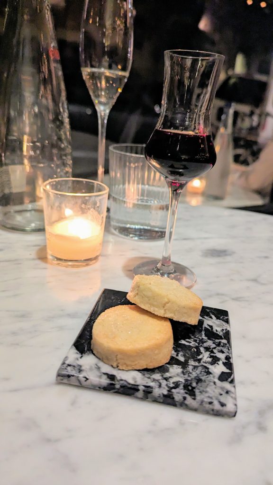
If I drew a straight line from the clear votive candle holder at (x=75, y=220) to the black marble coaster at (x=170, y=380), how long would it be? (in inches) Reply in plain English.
The actual distance between the clear votive candle holder at (x=75, y=220) and the black marble coaster at (x=170, y=380) is close to 6.9 in.
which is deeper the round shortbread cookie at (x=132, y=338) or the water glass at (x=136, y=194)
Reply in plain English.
Given the round shortbread cookie at (x=132, y=338) and the water glass at (x=136, y=194), the farther one from the lens is the water glass.
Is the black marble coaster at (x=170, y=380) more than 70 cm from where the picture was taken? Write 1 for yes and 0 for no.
0
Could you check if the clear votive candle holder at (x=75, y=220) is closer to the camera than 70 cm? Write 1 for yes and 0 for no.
1
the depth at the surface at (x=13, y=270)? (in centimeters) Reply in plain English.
The depth of the surface at (x=13, y=270) is 43.3 cm.
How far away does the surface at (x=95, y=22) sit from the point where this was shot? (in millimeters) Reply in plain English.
The surface at (x=95, y=22) appears at a camera distance of 486 mm.
